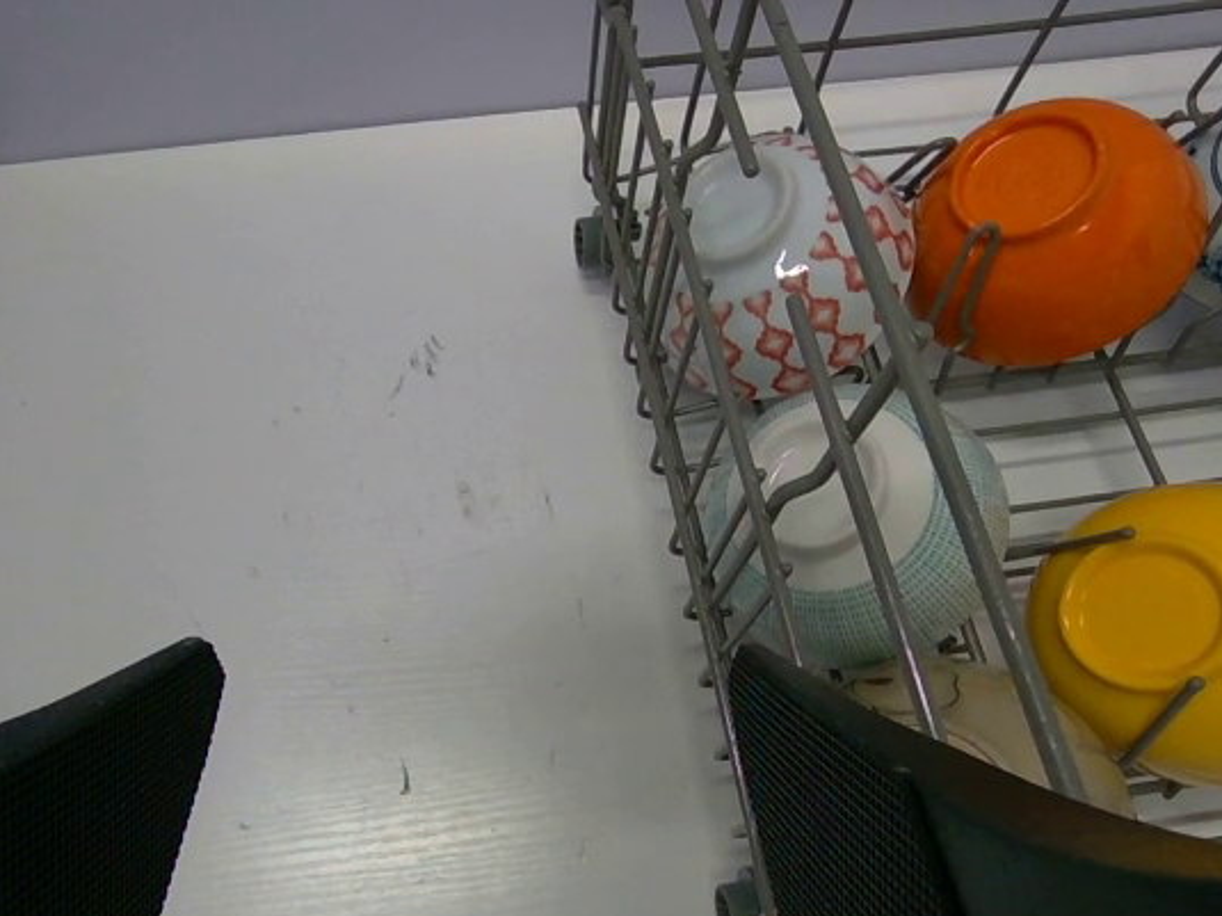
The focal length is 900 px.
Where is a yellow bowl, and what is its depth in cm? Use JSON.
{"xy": [1131, 617], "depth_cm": 29.5}
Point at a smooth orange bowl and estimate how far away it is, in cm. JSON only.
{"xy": [1095, 199], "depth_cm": 33.6}
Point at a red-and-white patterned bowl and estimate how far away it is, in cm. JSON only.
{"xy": [770, 238], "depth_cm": 33.7}
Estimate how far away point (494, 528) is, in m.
0.42
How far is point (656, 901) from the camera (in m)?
0.36
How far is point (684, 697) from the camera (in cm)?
38.9
